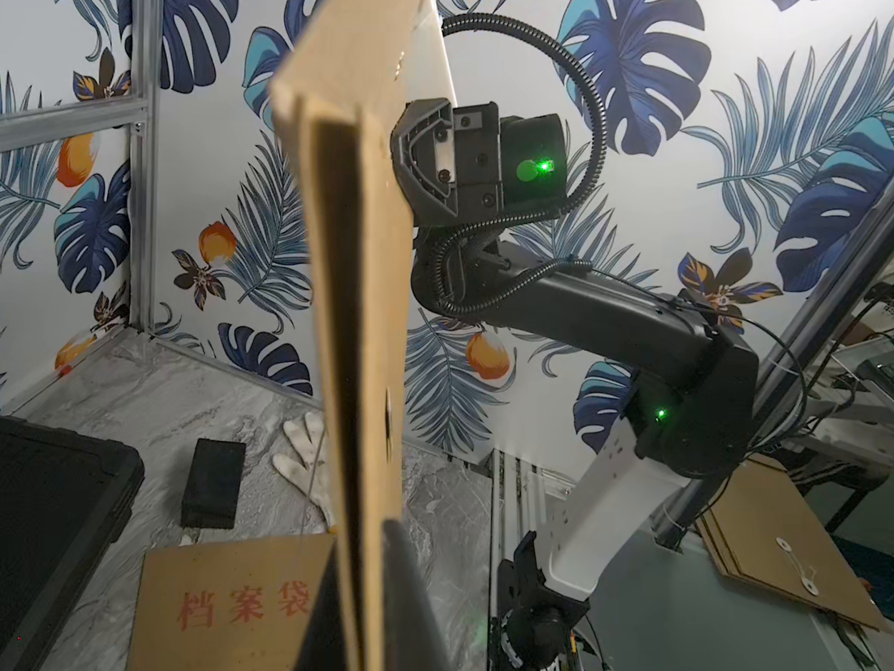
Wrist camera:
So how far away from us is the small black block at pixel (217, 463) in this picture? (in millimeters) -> 681 millimeters
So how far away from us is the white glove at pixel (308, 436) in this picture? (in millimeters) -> 802 millimeters
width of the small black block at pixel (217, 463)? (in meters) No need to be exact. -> 0.07 meters
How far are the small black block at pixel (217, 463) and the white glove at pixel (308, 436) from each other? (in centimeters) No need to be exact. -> 16 centimeters
